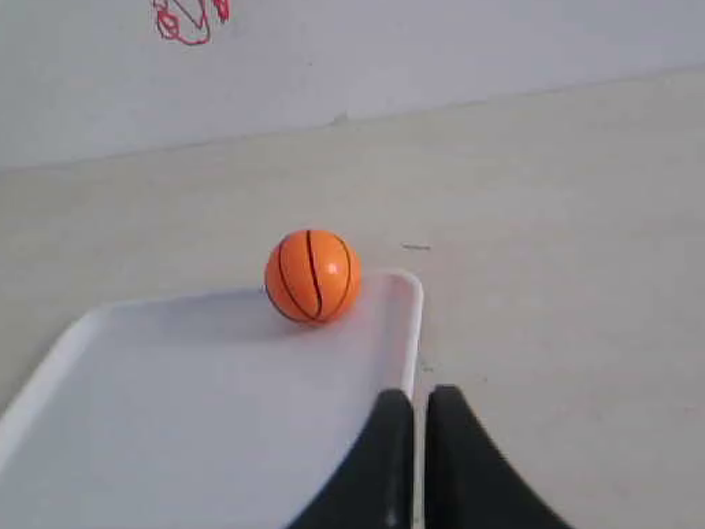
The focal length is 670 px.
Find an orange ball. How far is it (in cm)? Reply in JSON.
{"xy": [312, 276], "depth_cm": 39.6}
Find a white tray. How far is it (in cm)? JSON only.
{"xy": [121, 477], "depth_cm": 36.5}
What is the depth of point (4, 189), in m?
0.748
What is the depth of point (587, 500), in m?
0.294
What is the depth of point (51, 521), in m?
0.351
